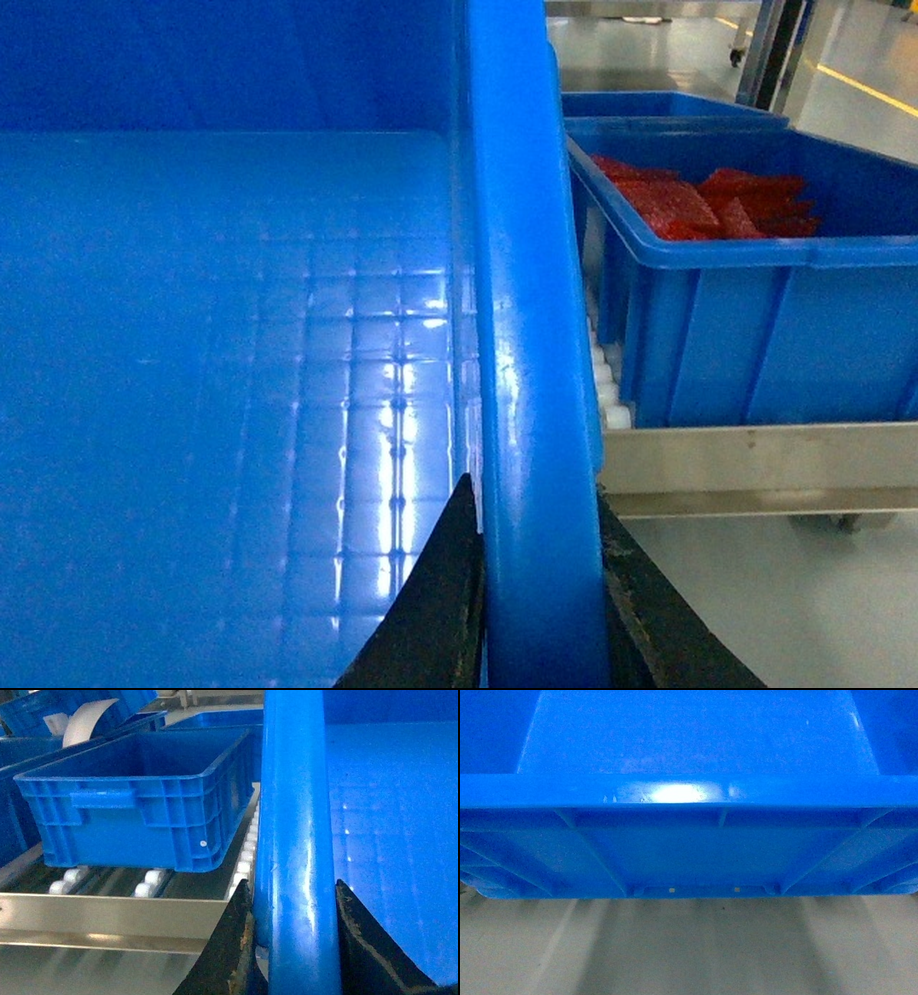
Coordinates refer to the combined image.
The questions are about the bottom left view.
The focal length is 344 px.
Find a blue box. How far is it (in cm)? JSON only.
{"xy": [139, 799], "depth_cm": 48.9}
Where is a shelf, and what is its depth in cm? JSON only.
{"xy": [152, 878], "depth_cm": 54.1}
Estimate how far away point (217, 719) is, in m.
1.298
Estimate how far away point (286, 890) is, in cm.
8.0
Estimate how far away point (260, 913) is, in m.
0.081
